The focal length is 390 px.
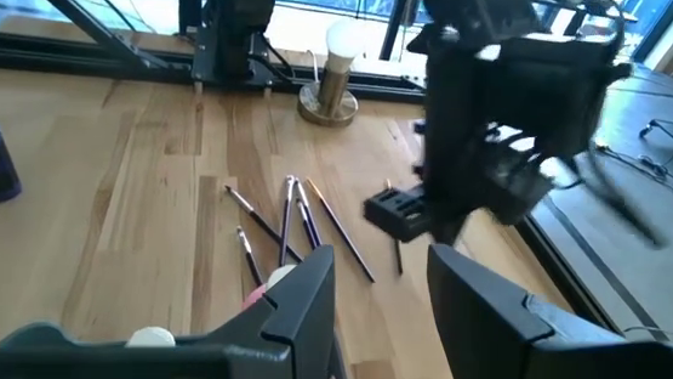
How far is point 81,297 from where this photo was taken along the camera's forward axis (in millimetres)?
340

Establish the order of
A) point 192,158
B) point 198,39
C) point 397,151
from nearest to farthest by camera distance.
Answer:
point 192,158, point 397,151, point 198,39

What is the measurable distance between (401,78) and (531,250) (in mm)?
429

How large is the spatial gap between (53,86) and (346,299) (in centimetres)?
49.9

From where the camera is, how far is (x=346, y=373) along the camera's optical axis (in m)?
0.33

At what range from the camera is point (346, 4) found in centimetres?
340.2

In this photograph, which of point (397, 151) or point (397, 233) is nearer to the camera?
point (397, 233)

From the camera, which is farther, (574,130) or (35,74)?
(35,74)

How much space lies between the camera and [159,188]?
45.1cm

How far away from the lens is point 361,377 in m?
0.33

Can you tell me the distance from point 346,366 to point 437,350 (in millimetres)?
91

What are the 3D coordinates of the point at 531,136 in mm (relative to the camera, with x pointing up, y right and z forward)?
(35, 129, 254)

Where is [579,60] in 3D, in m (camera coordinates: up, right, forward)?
(0.079, 0.148, 0.233)

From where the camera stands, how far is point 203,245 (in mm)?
404

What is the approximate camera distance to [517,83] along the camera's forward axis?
9.99 inches

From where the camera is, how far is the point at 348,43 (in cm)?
55.3

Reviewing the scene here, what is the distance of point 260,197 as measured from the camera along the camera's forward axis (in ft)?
1.55

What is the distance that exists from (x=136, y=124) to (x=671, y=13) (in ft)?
18.94

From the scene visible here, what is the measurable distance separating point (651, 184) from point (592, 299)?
275.3cm

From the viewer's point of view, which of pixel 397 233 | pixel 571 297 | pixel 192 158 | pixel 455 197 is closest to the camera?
pixel 397 233

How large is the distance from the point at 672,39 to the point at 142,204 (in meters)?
5.80

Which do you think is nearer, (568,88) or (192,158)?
(568,88)

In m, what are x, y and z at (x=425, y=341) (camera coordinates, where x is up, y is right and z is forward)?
(-0.145, 0.084, 0.369)
